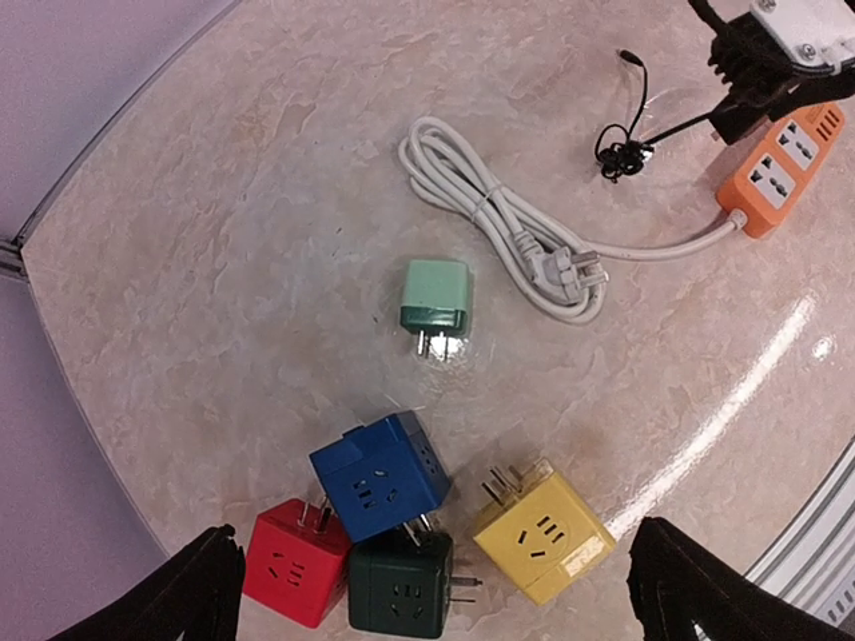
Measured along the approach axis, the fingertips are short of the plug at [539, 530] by 9.8 centimeters.
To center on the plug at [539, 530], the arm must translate right.
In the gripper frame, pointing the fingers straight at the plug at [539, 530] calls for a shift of 5.9 centimeters right and 11.8 centimeters down.
